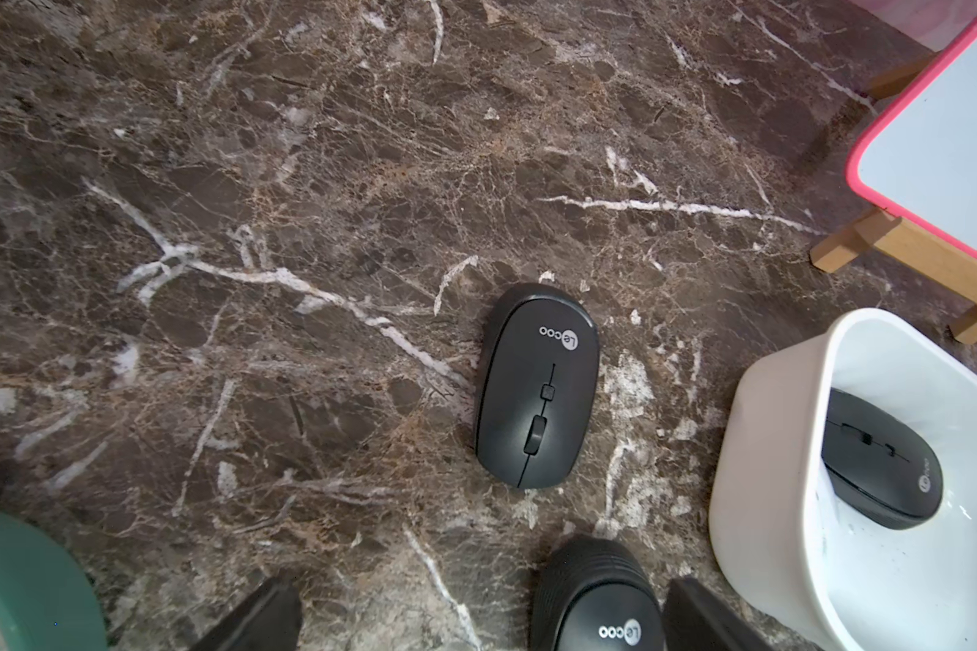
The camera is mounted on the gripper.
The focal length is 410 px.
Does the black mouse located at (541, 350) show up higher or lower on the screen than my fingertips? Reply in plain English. The black mouse located at (541, 350) is higher in the image.
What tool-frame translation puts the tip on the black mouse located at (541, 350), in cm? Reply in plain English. It needs 2.8 cm right, 0.7 cm up and 11.3 cm forward.
